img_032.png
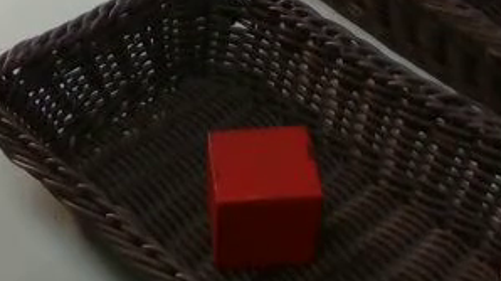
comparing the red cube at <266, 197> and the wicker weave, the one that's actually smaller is the red cube.
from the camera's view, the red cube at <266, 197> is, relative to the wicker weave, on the left.
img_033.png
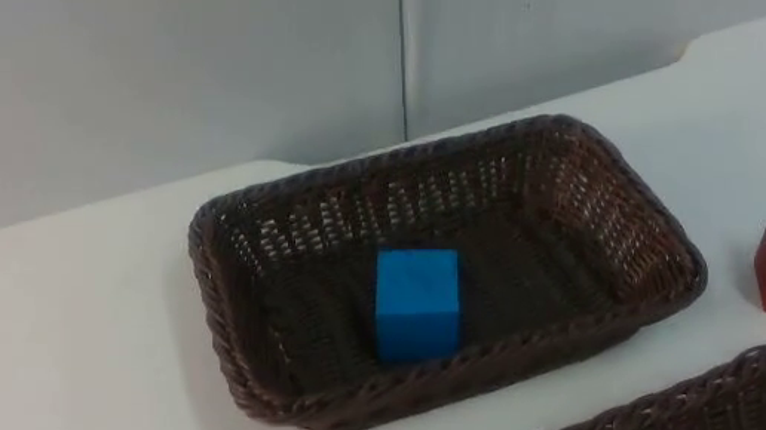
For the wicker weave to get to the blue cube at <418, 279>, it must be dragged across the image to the left.
